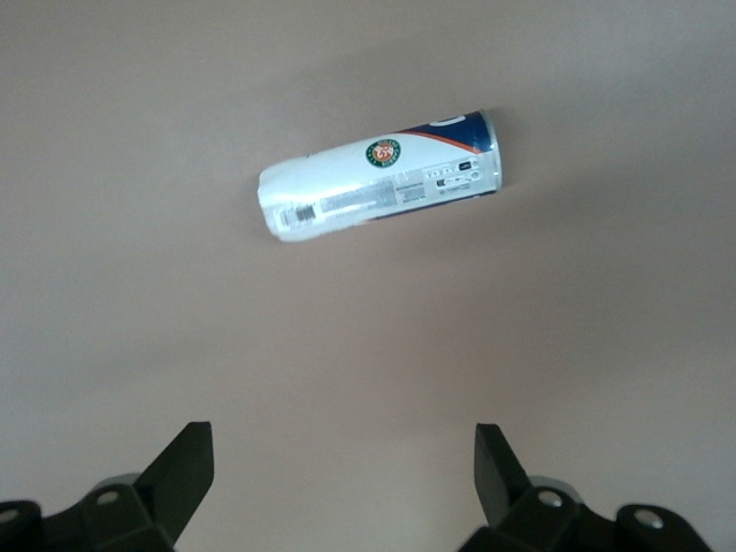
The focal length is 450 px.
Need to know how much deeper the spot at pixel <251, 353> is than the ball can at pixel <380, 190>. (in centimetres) 13.3 cm.
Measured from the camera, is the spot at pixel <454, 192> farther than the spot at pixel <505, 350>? Nope.
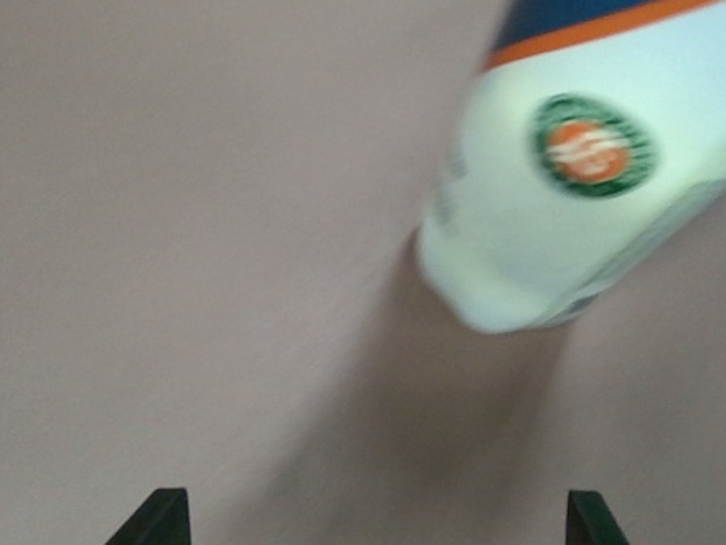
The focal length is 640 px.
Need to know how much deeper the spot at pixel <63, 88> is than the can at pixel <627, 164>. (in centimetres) 13.0 cm.
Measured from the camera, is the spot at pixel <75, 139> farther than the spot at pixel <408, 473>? Yep.
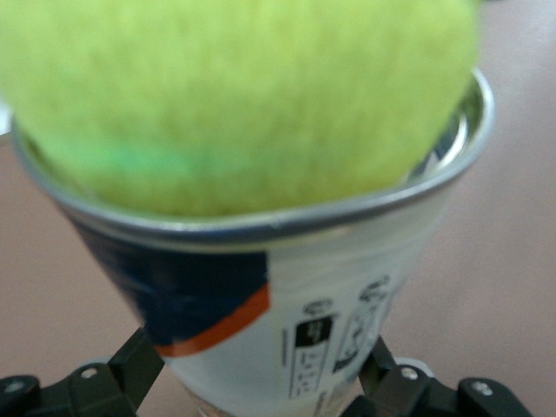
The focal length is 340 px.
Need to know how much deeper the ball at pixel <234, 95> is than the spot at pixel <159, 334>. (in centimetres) 2.3 cm.
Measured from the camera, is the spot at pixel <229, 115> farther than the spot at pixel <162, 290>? Yep.
